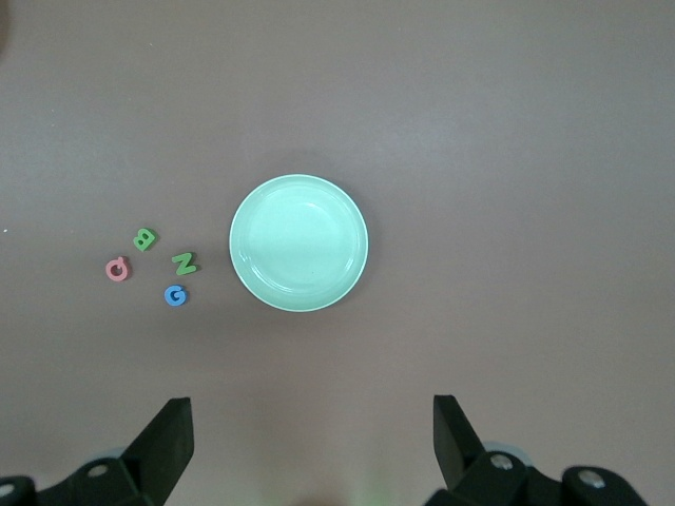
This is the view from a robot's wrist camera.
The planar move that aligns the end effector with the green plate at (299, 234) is 4.5 centimeters left and 3.8 centimeters up.
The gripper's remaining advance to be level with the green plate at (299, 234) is 44.6 centimeters.
